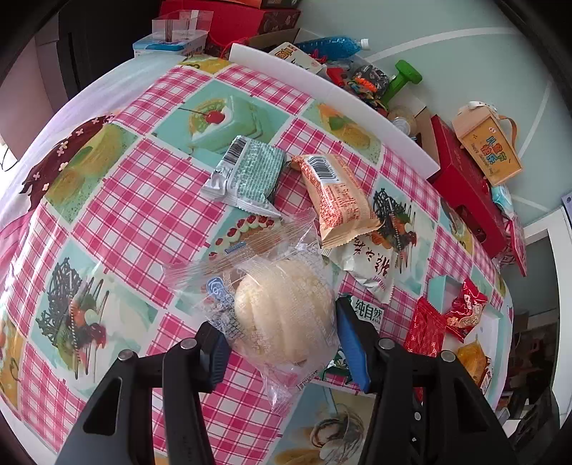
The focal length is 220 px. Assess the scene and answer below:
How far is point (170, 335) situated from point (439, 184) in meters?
0.486

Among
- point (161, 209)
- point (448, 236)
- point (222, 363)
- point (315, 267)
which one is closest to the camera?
point (222, 363)

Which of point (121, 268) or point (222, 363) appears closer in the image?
point (222, 363)

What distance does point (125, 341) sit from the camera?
0.124 m

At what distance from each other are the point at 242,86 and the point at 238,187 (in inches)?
6.53

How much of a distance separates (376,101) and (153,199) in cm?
47.7

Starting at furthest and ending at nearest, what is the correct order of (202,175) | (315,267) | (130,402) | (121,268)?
(202,175) → (121,268) → (315,267) → (130,402)

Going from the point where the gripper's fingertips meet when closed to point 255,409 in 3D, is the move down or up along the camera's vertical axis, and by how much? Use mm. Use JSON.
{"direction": "down", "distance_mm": 96}

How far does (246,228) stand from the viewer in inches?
7.21

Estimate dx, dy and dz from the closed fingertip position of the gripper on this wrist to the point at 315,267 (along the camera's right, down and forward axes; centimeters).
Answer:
(1.6, -2.4, -2.0)

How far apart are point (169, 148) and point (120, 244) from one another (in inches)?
4.07

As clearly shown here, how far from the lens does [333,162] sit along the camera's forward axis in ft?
0.639

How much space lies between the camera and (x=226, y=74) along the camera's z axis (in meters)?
0.219

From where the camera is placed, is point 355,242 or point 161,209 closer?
point 161,209

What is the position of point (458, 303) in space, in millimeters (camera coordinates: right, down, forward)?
(242, 80, 228)

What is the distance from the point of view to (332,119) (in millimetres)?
249

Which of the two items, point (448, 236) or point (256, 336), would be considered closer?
point (256, 336)

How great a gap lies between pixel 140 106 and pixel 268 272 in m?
0.248

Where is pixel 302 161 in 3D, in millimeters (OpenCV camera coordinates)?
(16, -80, 195)

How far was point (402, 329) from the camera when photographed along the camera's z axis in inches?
8.23

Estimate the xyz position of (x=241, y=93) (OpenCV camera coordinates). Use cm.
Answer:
(-5.3, -18.6, 21.8)

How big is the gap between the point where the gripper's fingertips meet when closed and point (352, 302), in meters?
0.070

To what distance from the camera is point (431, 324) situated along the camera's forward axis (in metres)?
0.162

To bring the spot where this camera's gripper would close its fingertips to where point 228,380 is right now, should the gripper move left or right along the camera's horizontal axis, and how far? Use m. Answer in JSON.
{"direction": "left", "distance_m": 0.043}

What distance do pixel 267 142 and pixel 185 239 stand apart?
132 mm

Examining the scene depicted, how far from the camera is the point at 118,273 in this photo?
136 millimetres

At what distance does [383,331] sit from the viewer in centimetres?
19.9
